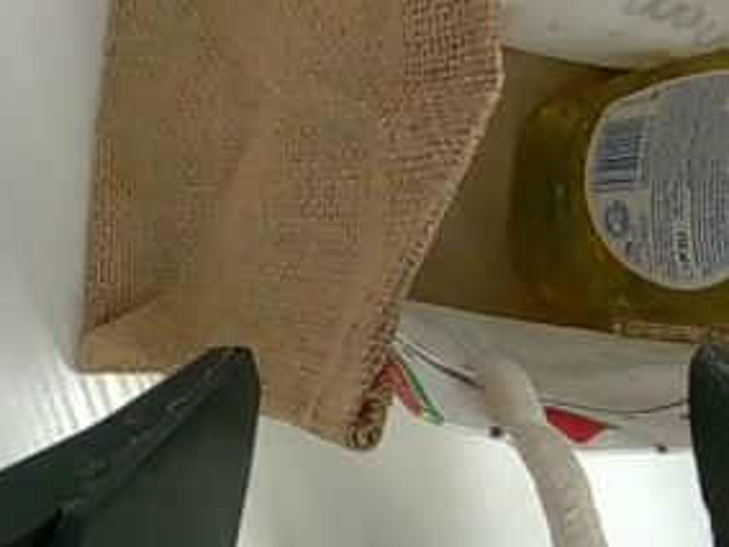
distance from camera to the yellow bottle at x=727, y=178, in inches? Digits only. 11.6
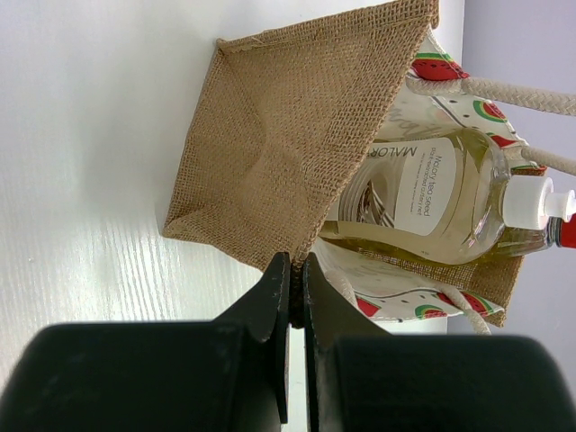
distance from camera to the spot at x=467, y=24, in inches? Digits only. 20.7
